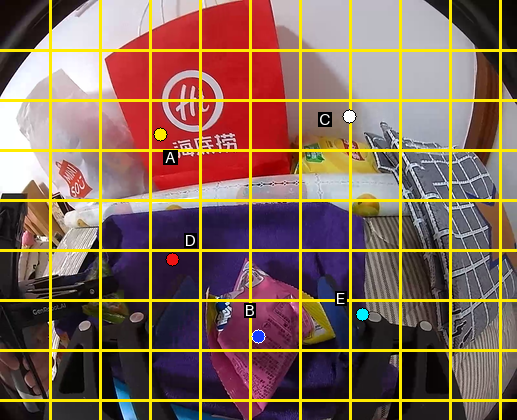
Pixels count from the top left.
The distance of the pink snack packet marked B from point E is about 2.6 in.
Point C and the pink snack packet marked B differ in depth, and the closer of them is the pink snack packet marked B.
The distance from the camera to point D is 9.0 in.
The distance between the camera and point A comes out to 9.4 in.
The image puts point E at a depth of 2.6 in.
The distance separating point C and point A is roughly 12.2 in.
